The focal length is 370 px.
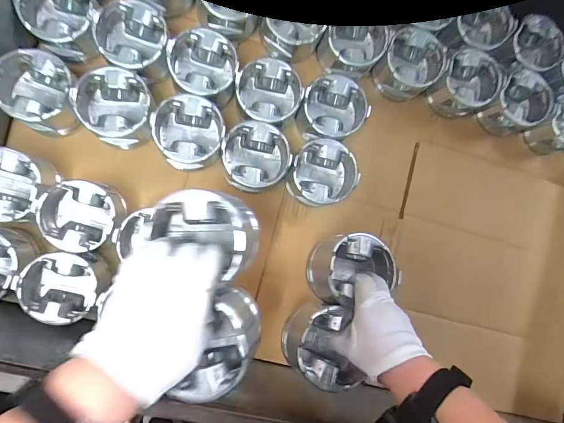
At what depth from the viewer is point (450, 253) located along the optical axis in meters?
0.899

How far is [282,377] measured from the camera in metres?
0.568

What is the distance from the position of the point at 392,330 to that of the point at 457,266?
1.822 ft

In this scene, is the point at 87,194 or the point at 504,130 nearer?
the point at 87,194

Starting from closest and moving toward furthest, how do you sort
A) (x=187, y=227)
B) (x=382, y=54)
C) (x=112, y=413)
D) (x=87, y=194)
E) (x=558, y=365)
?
1. (x=112, y=413)
2. (x=187, y=227)
3. (x=87, y=194)
4. (x=382, y=54)
5. (x=558, y=365)

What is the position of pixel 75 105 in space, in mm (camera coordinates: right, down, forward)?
(-283, -145, 506)

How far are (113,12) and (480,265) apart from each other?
2.875ft

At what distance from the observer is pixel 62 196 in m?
0.548

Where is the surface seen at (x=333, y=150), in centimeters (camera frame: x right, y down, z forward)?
(8.0, -9.5, 57.5)

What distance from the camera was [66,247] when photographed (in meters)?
0.510

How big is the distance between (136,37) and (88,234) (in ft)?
1.034

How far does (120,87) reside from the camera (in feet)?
1.747

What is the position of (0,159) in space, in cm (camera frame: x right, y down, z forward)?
(-38.4, -7.1, 50.5)

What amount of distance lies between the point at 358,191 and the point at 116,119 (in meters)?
0.420

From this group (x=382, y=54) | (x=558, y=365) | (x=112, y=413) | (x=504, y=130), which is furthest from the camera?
(x=558, y=365)

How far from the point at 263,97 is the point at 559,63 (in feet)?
1.816

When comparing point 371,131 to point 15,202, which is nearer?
point 15,202

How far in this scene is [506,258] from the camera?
0.817 meters

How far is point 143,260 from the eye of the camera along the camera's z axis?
12.45 inches

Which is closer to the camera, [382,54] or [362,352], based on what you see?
[362,352]

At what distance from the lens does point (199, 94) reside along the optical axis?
544 millimetres

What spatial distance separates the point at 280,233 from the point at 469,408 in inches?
14.60

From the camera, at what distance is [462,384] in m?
0.360
